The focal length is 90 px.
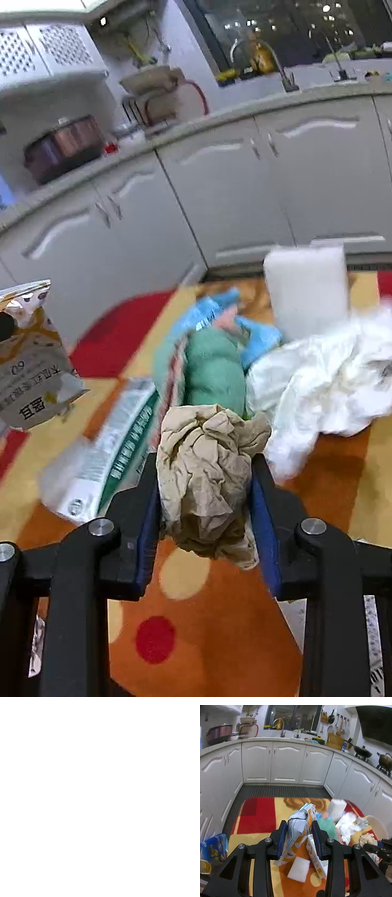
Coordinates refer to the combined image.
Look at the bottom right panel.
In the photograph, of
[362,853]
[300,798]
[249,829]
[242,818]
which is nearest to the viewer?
[362,853]

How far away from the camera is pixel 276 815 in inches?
12.38

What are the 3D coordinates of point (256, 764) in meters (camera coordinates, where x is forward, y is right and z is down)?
(1.153, -0.569, -0.518)

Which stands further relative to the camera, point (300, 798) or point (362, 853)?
point (300, 798)

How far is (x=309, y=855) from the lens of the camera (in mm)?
215

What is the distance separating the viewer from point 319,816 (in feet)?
0.938

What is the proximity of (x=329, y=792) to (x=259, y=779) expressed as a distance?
112.5cm

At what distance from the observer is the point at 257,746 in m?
0.985

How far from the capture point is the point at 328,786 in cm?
141.9

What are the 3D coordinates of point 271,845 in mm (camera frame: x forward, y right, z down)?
(73, -23, 40)

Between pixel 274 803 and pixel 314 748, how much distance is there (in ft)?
3.788

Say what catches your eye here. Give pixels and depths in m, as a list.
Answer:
- patterned cloth (255, 817): 0.291 m
- white-and-orange snack bag (296, 837): 0.103 m
- carton (315, 858): 0.175 m

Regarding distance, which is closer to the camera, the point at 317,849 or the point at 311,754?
the point at 317,849

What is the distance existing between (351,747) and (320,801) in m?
1.556

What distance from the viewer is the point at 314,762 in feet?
4.234

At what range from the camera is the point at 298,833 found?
0.101 m

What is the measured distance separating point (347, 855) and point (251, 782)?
4.900 ft

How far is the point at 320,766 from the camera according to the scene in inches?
52.96
